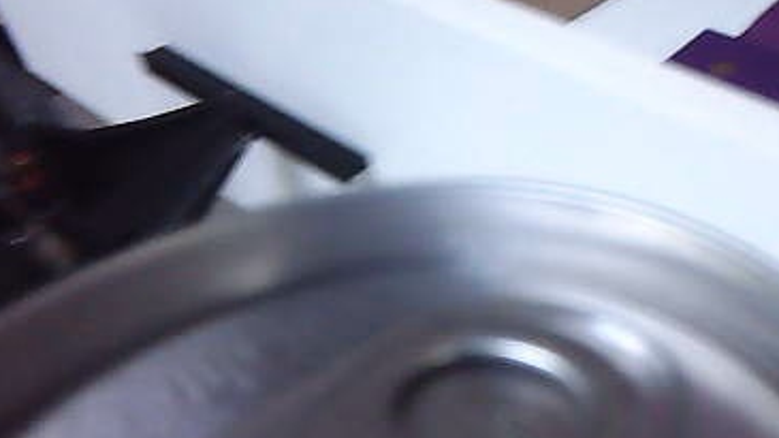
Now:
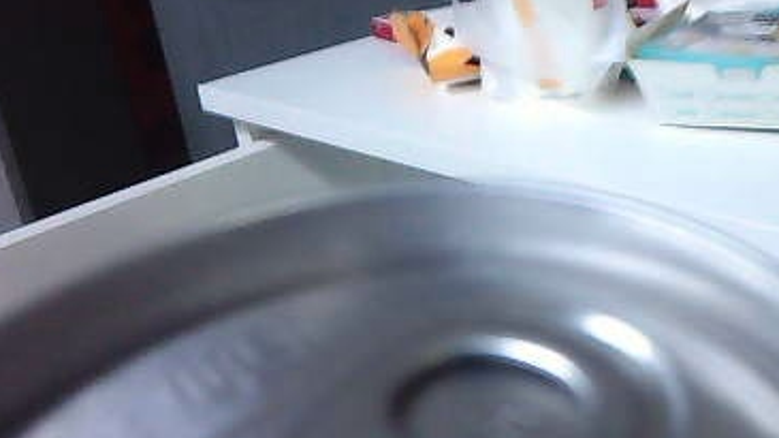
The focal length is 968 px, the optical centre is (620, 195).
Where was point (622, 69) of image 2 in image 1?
out of view
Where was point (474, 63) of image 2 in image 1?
out of view
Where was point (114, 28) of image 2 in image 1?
out of view
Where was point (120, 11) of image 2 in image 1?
out of view
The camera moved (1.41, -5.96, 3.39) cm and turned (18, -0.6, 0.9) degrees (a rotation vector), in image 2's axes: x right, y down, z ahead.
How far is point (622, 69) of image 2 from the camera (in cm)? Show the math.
In image 1: out of view, so can't triangulate
Depth ≈ 57.8 cm
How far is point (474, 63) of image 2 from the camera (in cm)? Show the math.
In image 1: out of view, so can't triangulate
Depth ≈ 60.9 cm
